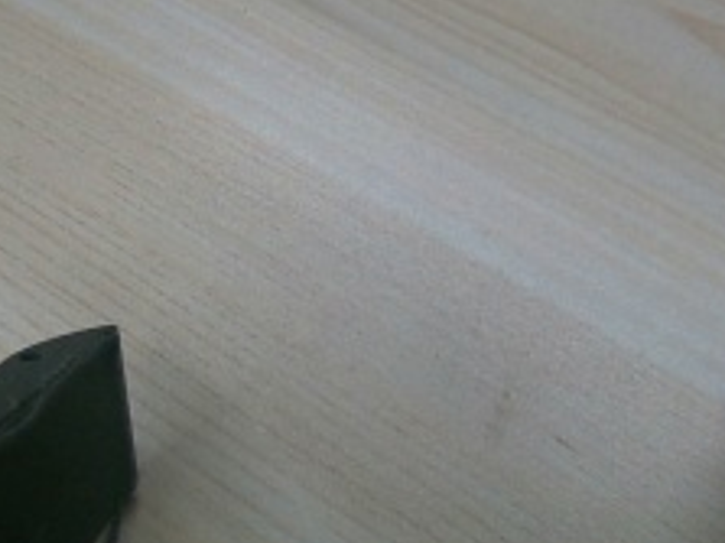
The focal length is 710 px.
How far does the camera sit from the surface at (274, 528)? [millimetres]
100
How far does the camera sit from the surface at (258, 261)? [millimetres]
122
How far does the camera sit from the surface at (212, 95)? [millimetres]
140
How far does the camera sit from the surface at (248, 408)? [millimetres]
109
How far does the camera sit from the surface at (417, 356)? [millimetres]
111
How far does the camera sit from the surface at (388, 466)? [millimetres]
103
